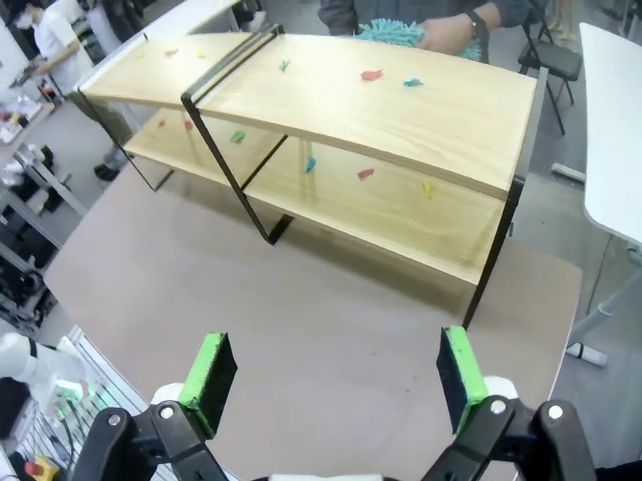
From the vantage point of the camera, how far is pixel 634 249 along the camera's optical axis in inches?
50.59

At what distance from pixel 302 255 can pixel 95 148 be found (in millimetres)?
2943

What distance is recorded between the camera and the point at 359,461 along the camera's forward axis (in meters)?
0.478

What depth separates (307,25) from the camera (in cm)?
272.0

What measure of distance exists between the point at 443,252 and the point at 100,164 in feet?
8.863

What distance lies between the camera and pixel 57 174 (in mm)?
2683

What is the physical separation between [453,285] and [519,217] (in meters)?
1.200

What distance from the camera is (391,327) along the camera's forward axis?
578 millimetres

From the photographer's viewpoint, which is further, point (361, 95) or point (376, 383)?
point (376, 383)

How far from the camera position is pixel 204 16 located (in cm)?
161.1

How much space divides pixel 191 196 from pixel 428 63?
2.116ft

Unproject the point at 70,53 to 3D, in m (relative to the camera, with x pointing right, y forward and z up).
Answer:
(-1.512, 1.587, 1.174)

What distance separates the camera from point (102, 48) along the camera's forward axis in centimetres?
338.8

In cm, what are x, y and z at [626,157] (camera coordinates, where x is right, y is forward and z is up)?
(76.4, 65.5, 22.5)

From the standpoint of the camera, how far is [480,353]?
51.8cm

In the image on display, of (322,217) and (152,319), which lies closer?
(322,217)

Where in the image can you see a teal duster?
(396, 33)

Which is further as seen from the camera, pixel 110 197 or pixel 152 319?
pixel 110 197
